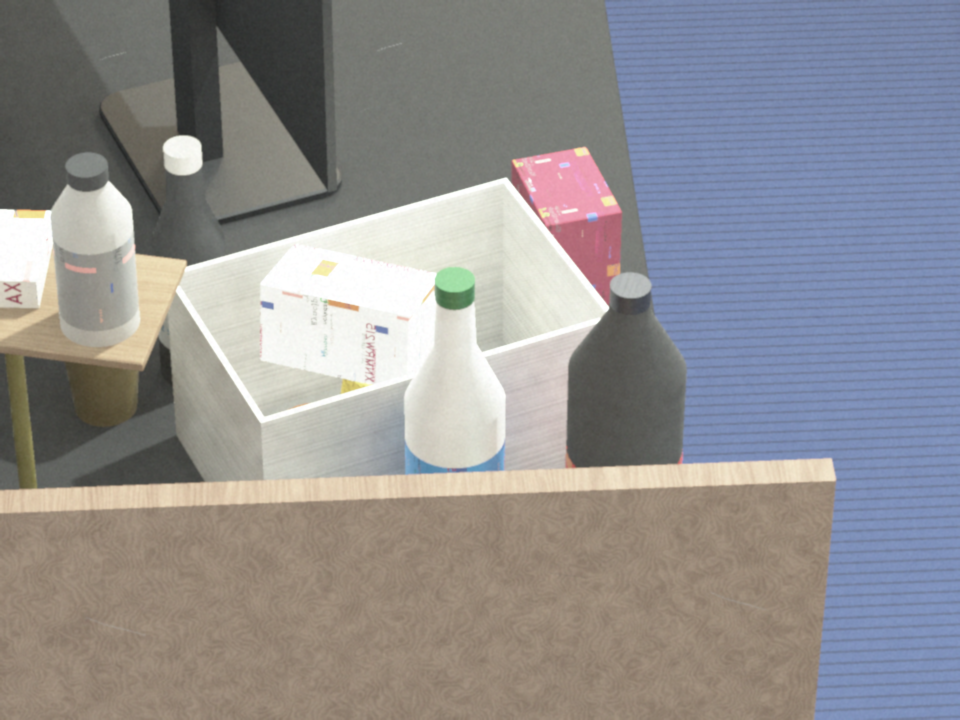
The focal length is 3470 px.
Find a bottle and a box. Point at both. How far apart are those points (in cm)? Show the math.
Bottle: at (94, 256), depth ≈ 250.2 cm
Box: at (346, 316), depth ≈ 269.3 cm
Difference in the image plane ≈ 17.9 cm
Depth difference = 269.3 − 250.2 = 19.1 cm
Distance = √(difference in the image plane² + depth difference²) = √(17.9² + 19.1²) = 26.2 cm
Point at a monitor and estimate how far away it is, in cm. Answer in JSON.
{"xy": [235, 107], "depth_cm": 320.3}
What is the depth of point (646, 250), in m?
4.469
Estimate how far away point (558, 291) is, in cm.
280.3
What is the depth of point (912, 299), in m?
4.393
